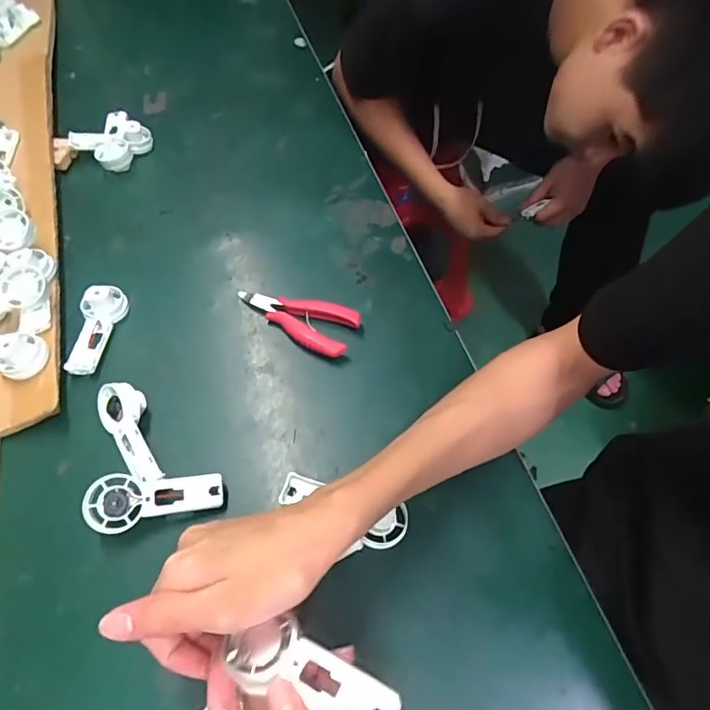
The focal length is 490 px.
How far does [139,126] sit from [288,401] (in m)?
0.405

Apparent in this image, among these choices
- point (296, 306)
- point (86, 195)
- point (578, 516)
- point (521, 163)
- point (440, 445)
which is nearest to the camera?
point (440, 445)

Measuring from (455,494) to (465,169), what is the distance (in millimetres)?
1307

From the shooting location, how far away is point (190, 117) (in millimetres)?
621

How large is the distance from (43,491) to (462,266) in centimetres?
116.1

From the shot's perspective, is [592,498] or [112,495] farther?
[592,498]

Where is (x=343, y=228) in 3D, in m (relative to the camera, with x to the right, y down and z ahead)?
(-0.012, -0.135, 0.519)

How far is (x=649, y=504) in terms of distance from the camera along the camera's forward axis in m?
0.434

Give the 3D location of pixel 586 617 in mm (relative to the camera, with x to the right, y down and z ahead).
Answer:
(155, 176, 325)

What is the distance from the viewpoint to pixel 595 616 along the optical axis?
12.75 inches

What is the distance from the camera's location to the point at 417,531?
34.9cm

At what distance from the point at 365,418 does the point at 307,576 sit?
173 millimetres

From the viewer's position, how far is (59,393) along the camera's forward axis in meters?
0.402

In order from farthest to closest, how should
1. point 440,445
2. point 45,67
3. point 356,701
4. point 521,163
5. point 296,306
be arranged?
point 521,163 > point 45,67 > point 296,306 > point 440,445 > point 356,701

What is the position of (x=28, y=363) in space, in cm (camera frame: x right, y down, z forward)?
(-27.5, 0.7, 40.9)

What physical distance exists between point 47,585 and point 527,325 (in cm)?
120.5

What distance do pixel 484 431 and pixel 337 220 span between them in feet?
0.971

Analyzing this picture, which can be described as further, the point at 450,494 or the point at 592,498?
the point at 592,498

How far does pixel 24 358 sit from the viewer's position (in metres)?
0.407

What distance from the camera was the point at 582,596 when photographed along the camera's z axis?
1.081 ft

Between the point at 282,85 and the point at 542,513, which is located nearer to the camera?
the point at 542,513

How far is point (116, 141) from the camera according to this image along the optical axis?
0.570 metres

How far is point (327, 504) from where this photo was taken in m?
0.272
